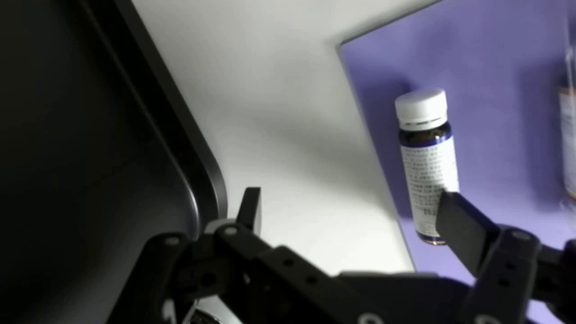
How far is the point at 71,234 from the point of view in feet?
0.458

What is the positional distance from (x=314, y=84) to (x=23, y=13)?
0.129m

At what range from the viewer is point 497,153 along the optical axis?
0.554 ft

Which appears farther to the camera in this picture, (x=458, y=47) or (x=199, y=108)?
(x=199, y=108)

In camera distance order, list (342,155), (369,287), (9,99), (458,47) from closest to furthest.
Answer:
(369,287) < (9,99) < (458,47) < (342,155)

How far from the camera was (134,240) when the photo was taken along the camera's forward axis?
0.546 feet

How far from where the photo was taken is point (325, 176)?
189mm

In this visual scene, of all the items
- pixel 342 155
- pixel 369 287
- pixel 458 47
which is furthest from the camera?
pixel 342 155

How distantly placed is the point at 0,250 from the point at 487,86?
8.38 inches

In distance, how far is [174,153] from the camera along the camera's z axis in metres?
0.194

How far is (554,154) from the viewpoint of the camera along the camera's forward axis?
0.166 meters

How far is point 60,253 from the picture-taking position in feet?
0.441

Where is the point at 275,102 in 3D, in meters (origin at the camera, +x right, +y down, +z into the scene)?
(-0.008, -0.033, 0.177)

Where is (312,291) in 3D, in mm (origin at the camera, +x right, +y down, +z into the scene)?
(5, 31, 80)

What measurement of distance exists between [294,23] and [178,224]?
12.9 cm

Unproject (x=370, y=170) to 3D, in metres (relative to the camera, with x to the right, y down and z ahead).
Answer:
(0.045, 0.004, 0.184)

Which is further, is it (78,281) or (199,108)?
(199,108)

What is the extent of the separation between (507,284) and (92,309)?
155 mm

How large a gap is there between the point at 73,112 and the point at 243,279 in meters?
0.111

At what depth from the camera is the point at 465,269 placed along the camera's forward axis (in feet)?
0.644

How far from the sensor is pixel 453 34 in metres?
0.152

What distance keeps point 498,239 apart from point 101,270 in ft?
0.530

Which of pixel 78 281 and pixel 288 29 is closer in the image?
pixel 78 281
